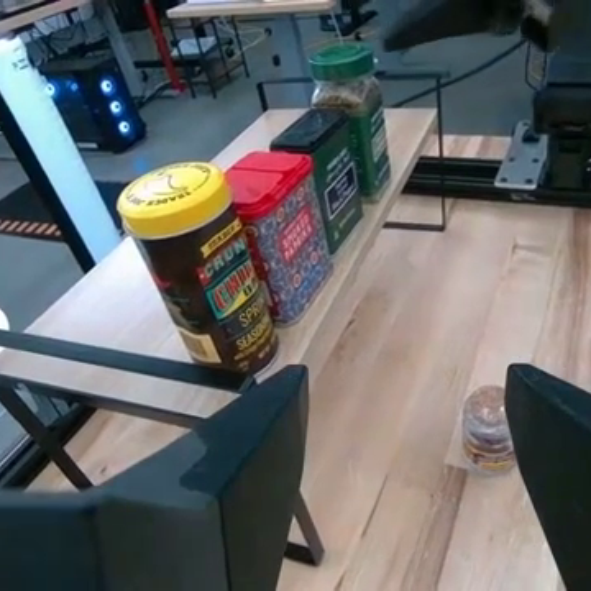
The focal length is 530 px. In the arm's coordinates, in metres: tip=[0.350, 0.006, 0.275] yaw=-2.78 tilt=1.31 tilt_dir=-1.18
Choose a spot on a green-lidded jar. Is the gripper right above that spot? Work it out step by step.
Green-lidded jar: pixel (342, 64)
Where the gripper would land: below the picture
Gap right in the picture ~ -0.025 m
Gap up in the picture ~ 0.298 m
Picture right, in the arm's axes = (cos(yaw), sin(yaw)) = (cos(-2.78), sin(-2.78)) = (-0.935, -0.354)
Picture up, in the arm's axes = (-sin(yaw), cos(yaw)) = (0.354, -0.935)
Move = gap right * picture right + gap up * picture up = -0.025 * (-0.935, -0.354) + 0.298 * (0.354, -0.935) = (0.129, -0.270) m
Target = tip + move = (0.350, 0.006) + (0.129, -0.270) = (0.479, -0.264) m
Distance to move = sqrt(0.129**2 + (-0.270)**2) = 0.299 m
Lined up (within 0.02 m)? 0.299 >= 0.02, so no
